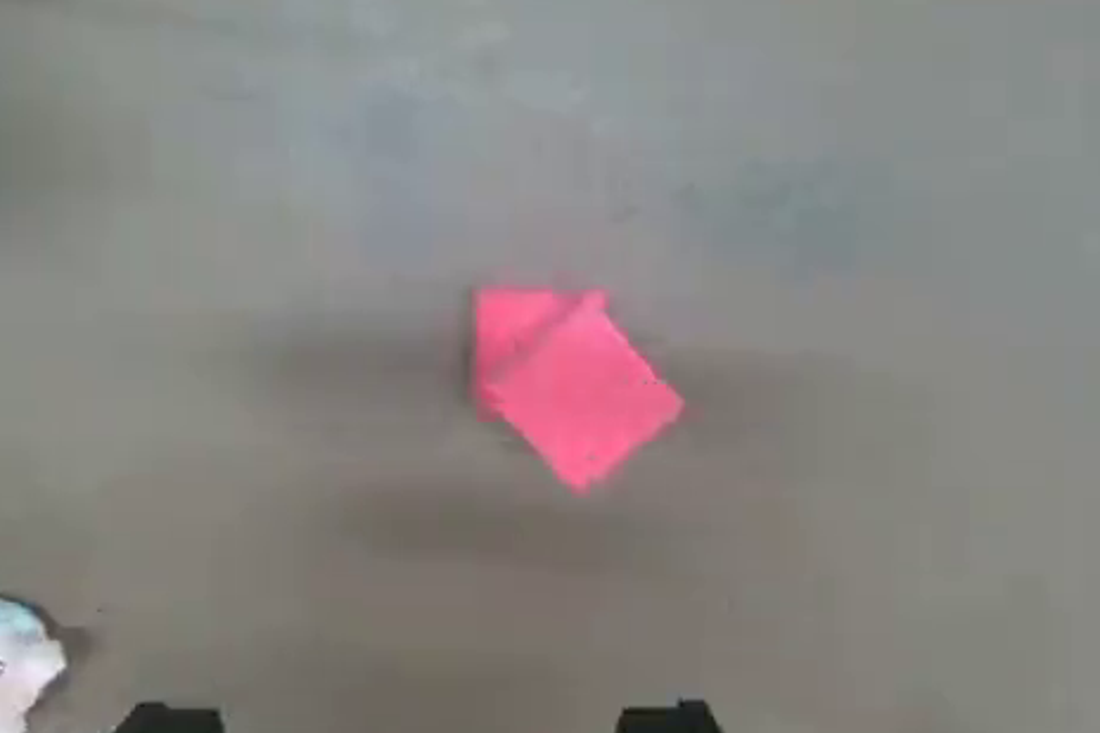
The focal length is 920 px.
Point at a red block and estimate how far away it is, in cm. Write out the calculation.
Pixel: (558, 368)
Edge pixels: (504, 416), (614, 326)
Size in pixels = √((614 - 504)² + (416 - 326)²) = 142 px
Real size ≈ 5.9 cm
Depth = focal length · real size / size in pixels = 920 · 5.9 / 142 = 38.2 cm
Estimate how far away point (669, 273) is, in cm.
49.3
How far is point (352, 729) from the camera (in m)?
0.553
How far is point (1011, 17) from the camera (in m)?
0.465
